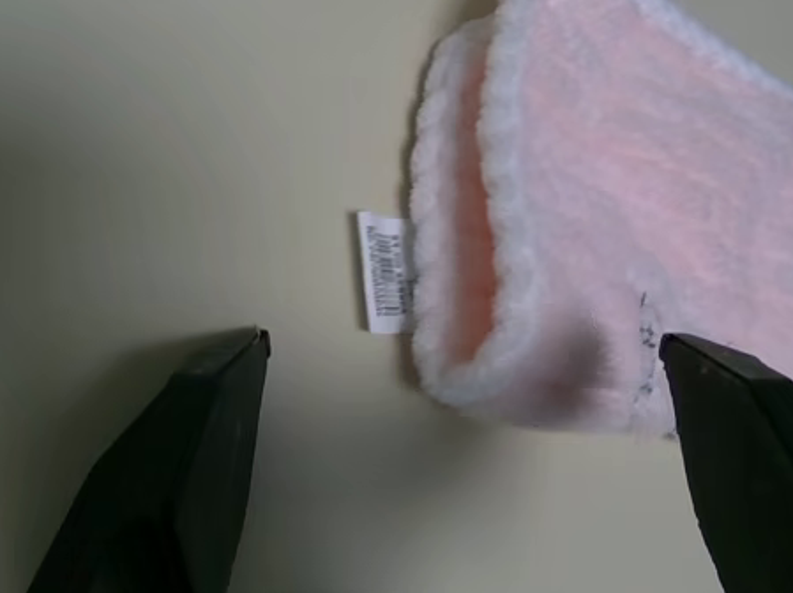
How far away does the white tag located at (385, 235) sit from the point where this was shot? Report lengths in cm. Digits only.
15.3
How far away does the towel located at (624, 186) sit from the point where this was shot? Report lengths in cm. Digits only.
18.2
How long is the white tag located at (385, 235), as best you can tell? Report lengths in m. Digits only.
0.025
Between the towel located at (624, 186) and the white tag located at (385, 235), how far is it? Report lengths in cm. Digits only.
7.0
